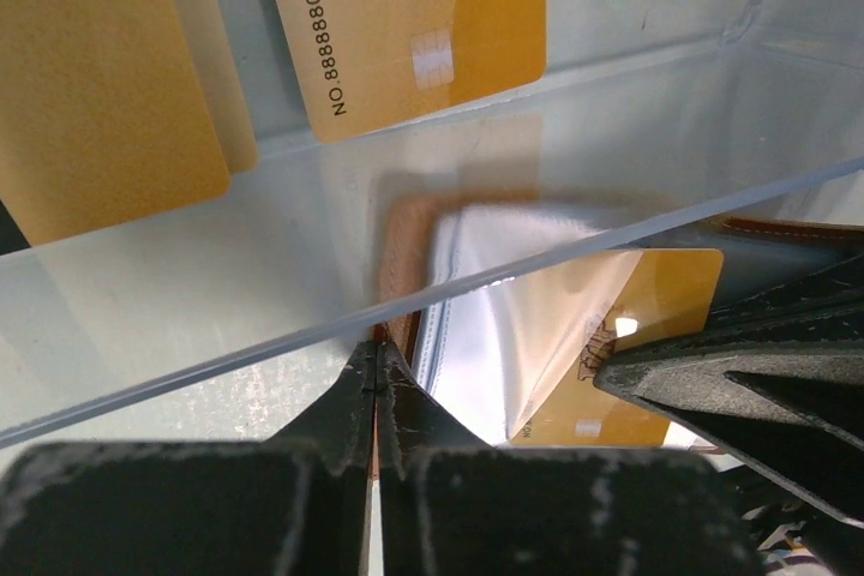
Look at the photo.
TCP lateral offset to the gold credit card at pixel [399, 59]: 0.005 meters right
TCP to the gold credit card at pixel [399, 59] along tool axis: 0.019 meters
